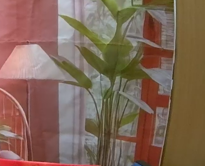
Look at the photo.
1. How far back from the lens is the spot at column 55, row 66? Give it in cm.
Somewhere near 79cm.
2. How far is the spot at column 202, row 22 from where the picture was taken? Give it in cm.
About 73cm.
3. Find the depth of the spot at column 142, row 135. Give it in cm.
The depth is 84cm.
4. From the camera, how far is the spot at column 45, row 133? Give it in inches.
That's 33in.
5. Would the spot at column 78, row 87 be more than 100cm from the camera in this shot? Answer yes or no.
No.
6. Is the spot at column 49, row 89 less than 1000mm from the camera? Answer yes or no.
Yes.
